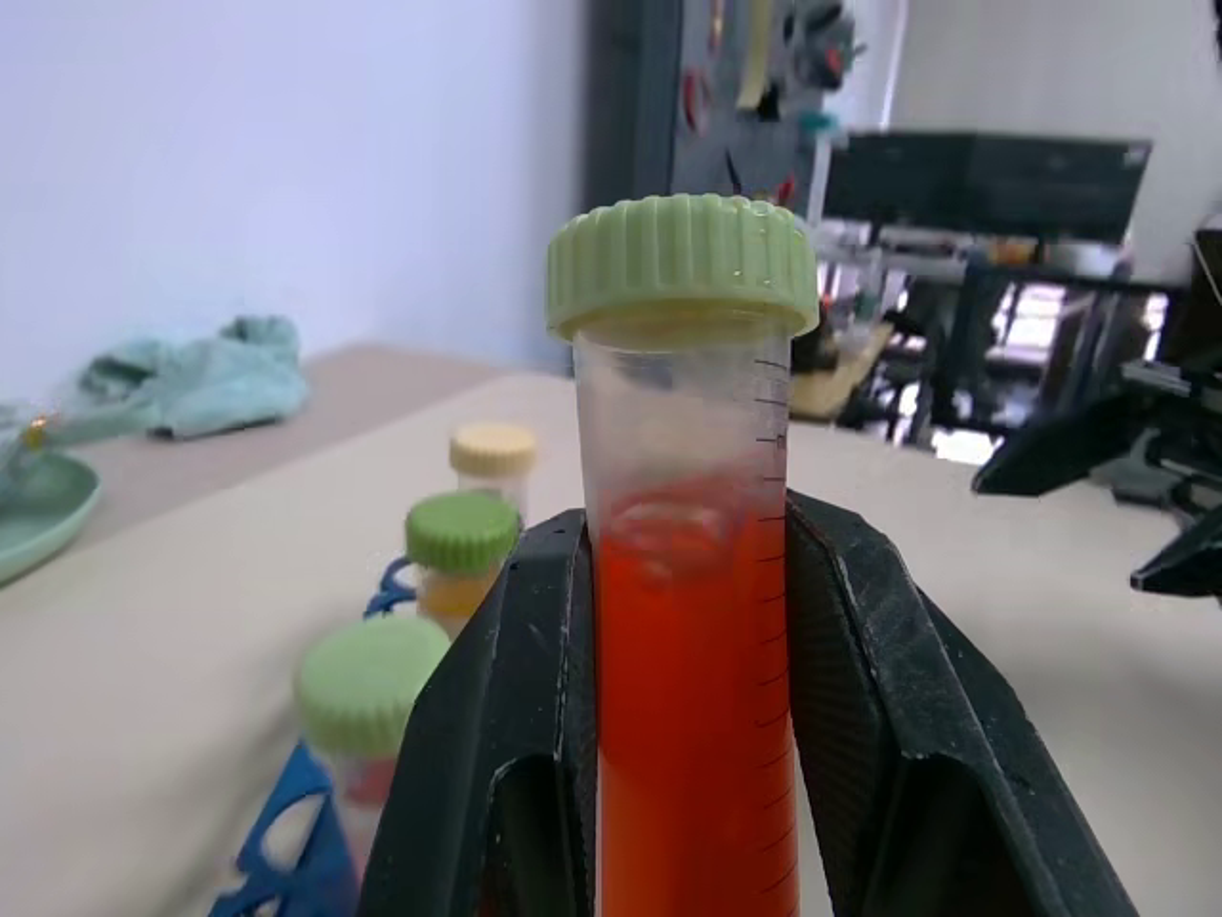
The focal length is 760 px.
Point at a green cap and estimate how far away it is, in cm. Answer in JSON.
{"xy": [358, 682], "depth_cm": 15.5}
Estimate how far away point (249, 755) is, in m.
0.287
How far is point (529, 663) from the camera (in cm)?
6.6
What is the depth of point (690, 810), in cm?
8.6
